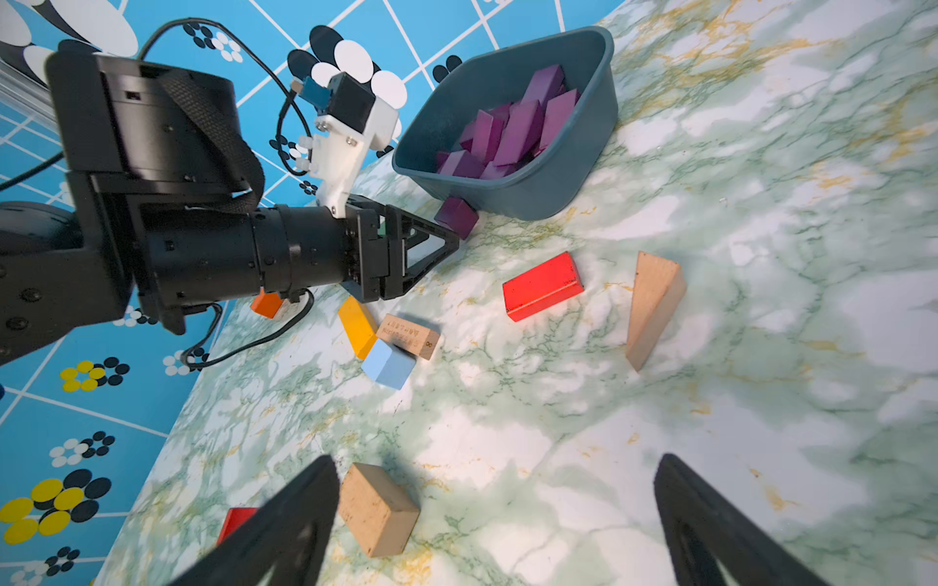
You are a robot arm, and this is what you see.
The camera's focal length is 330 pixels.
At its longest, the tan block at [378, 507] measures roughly 6.3cm.
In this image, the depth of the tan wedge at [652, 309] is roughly 18.2cm.
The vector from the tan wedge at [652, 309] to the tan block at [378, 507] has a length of 21.1cm.
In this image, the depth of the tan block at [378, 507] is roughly 22.0cm.
